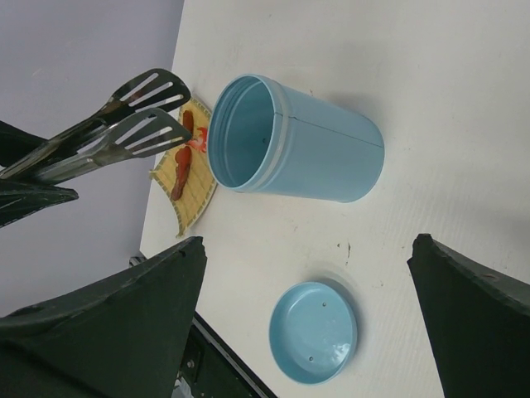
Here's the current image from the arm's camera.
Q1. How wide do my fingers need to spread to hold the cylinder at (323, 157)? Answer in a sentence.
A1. The breadth of the cylinder at (323, 157) is about 93 millimeters.

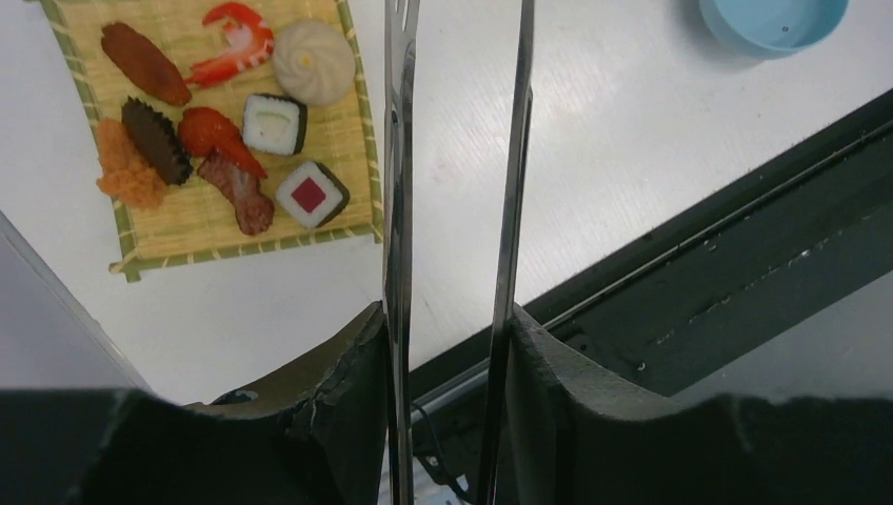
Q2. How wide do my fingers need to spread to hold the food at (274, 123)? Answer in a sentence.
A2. The breadth of the food at (274, 123) is about 44 millimeters.

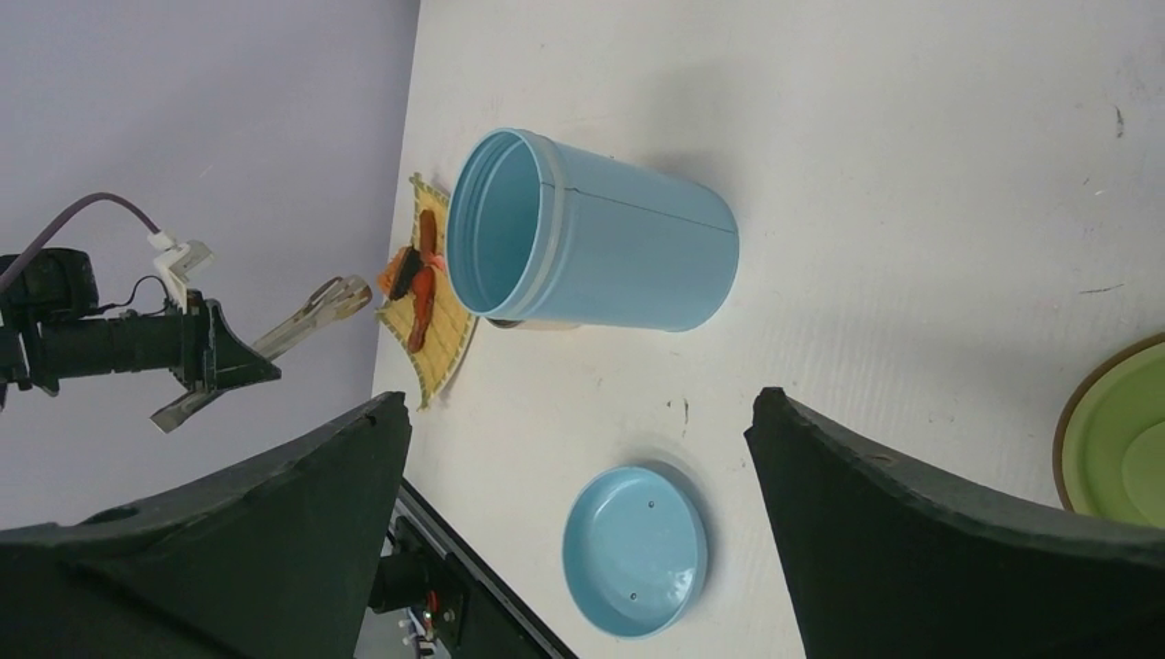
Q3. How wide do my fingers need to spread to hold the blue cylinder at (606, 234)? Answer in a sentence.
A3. The breadth of the blue cylinder at (606, 234) is about 98 millimeters.

